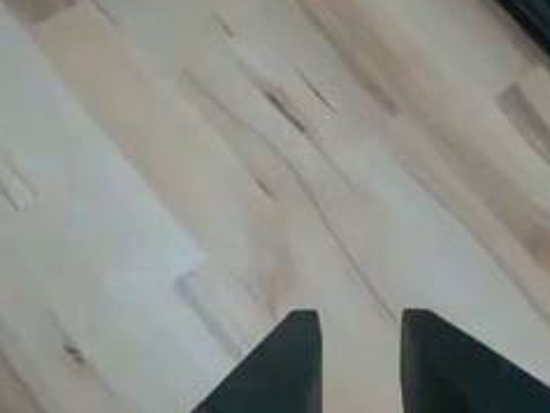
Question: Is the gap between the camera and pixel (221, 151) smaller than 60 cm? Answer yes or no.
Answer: yes

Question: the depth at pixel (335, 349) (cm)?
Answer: 34.9 cm

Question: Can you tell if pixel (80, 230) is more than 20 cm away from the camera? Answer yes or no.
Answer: yes

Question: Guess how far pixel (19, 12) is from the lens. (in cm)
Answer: 38.5 cm

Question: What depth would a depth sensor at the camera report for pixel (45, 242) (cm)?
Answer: 34.7 cm

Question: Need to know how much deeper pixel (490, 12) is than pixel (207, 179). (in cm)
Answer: 5.9 cm

